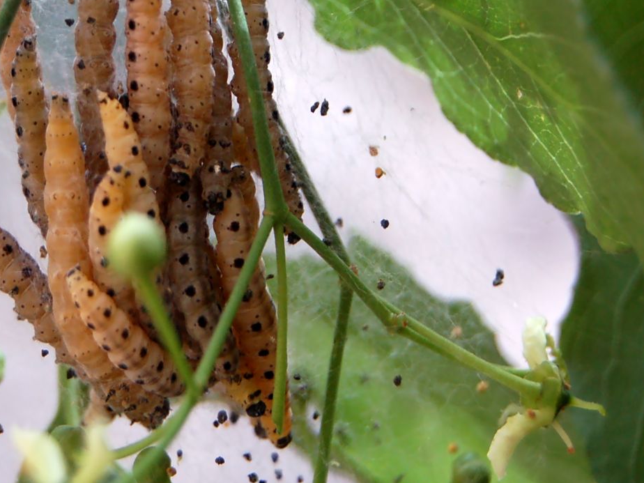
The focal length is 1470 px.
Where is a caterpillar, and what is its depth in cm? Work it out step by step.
Location: (73, 256)
Edges: (53, 97), (116, 410)
Apparent span = √((116 - 53)² + (410 - 97)²) = 319 px
Real span ≈ 1.8 cm
Distance from the camera = focal length × real span / apparent span = 1470 × 1.8 / 319 = 8.3 cm
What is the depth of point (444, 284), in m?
0.114
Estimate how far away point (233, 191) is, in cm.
8.6
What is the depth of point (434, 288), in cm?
11.3
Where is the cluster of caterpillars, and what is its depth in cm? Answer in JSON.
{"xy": [140, 167], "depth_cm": 8.3}
